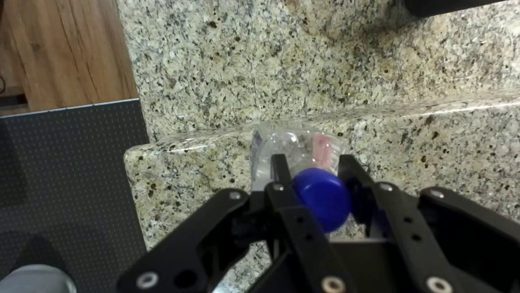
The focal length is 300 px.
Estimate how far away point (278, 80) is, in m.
0.479
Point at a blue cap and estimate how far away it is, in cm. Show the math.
Location: (322, 191)
Edges: (305, 169), (344, 221)
Size in the image = √((344 − 305)² + (221 − 169)²) = 65 px
Real size ≈ 3.2 cm
Depth = focal length × real size / size in the image = 300 × 3.2 / 65 = 14.8 cm
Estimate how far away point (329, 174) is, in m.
0.151
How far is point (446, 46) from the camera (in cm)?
48.6
